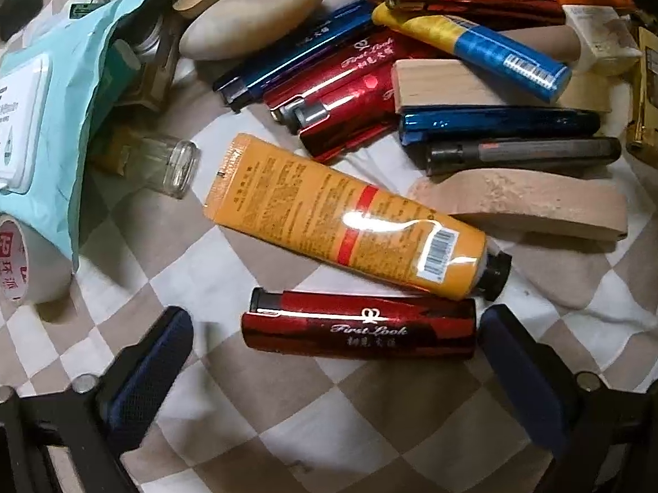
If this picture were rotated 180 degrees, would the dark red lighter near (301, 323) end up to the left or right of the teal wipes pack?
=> Left.
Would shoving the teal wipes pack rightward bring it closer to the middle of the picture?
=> Yes.
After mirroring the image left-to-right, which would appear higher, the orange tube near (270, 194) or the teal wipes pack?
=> The teal wipes pack.
